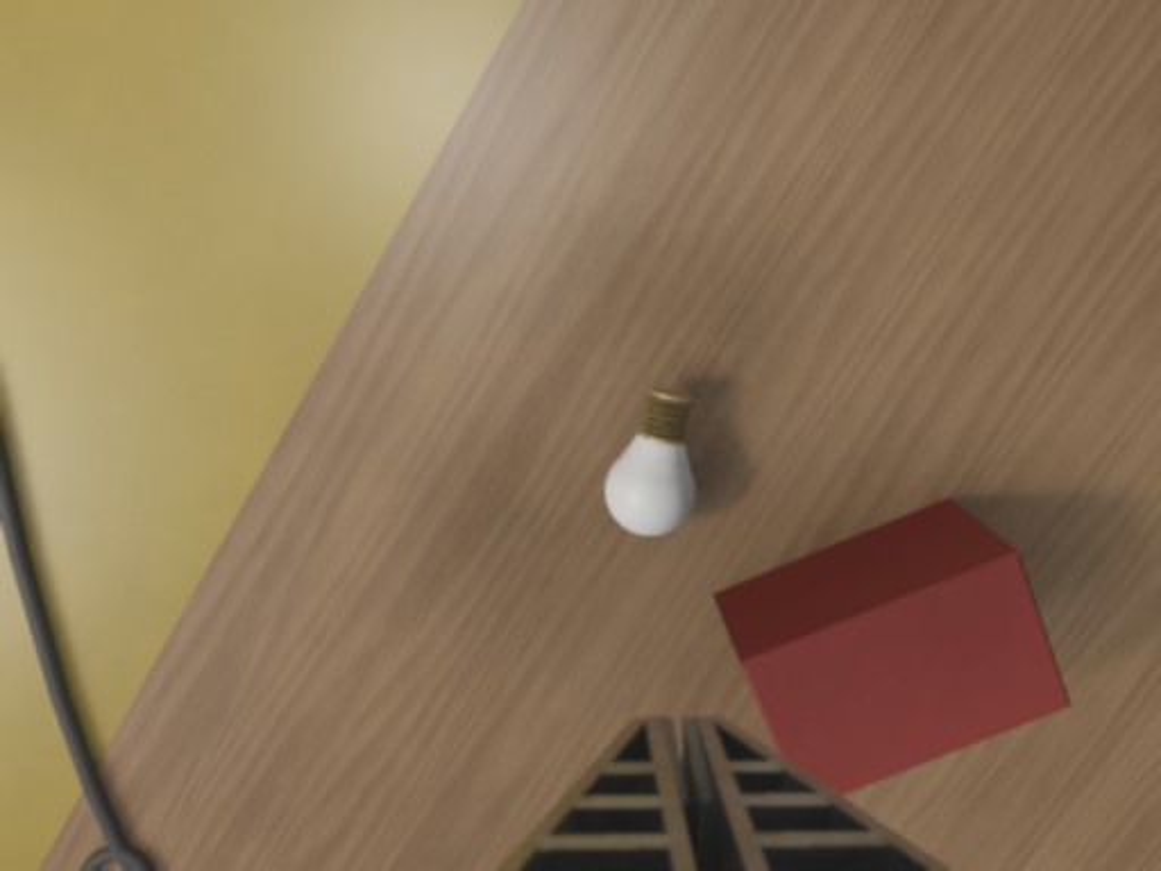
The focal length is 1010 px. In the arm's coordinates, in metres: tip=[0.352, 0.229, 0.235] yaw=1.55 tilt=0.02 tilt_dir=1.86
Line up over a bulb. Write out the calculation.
Bulb: at (654, 468)
Going straight down, the gripper lands at: (595, 400)
Gap right in the picture ≈ 0.016 m
Gap up in the picture ≈ -0.016 m
Picture right, in the arm's axes = (cos(yaw), sin(yaw)) = (cos(1.55), sin(1.55)) = (0.021, 1.000)
Picture up, in the arm's axes = (-sin(yaw), cos(yaw)) = (-1.000, 0.021)
Move = gap right × picture right + gap up × picture up = 0.016 × (0.021, 1.000) + (-0.016) × (-1.000, 0.021) = (0.016, 0.016) m
New position = tip + move = (0.352, 0.229) + (0.016, 0.016) = (0.368, 0.245) m
Length of the move = √(0.016² + 0.016²) = 0.023 m
Already lined up (within 0.02 m)? 0.023 ≥ 0.02, so no
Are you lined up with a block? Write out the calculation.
Block: at (894, 647)
Going straight down, the gripper lands at: (595, 400)
Gap right in the picture ≈ 0.079 m
Gap up in the picture ≈ -0.060 m
Picture right, in the arm's axes = (cos(yaw), sin(yaw)) = (cos(1.55), sin(1.55)) = (0.021, 1.000)
Picture up, in the arm's axes = (-sin(yaw), cos(yaw)) = (-1.000, 0.021)
Move = gap right × picture right + gap up × picture up = 0.079 × (0.021, 1.000) + (-0.060) × (-1.000, 0.021) = (0.062, 0.078) m
New position = tip + move = (0.352, 0.229) + (0.062, 0.078) = (0.414, 0.307) m
Length of the move = √(0.062² + 0.078²) = 0.100 m
Lined up (within 0.02 m)? 0.100 ≥ 0.02, so no
